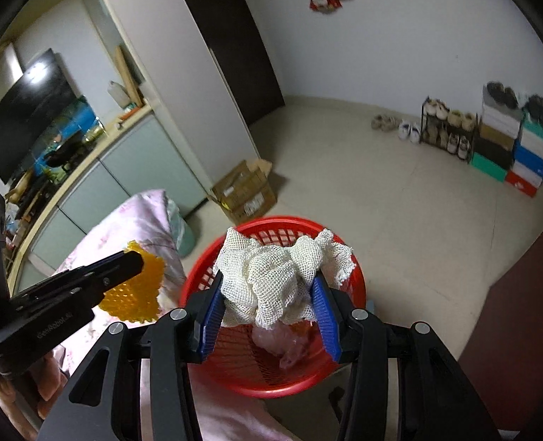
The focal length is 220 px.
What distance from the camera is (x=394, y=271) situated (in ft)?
2.598

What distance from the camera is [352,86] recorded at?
151.3cm

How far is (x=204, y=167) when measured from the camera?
103.1cm

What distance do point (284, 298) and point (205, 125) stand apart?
1.010 metres

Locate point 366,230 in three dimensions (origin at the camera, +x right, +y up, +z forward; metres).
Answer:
(0.448, -0.046, 0.957)

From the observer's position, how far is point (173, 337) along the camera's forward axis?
60 millimetres

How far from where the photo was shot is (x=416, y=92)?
1.123m

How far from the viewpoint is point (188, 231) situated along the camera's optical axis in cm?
118.1

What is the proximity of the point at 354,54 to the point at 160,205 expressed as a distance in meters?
1.744

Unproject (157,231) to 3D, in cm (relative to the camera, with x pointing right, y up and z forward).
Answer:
(-20.9, -2.1, 36.2)

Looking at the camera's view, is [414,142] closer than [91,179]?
No

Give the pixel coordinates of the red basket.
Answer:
[356,275]

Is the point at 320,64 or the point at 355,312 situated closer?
the point at 355,312

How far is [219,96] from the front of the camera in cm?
89.2

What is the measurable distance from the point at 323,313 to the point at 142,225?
1.227 feet

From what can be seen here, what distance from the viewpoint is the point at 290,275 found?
0.098 metres

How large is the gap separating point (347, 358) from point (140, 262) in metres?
0.152
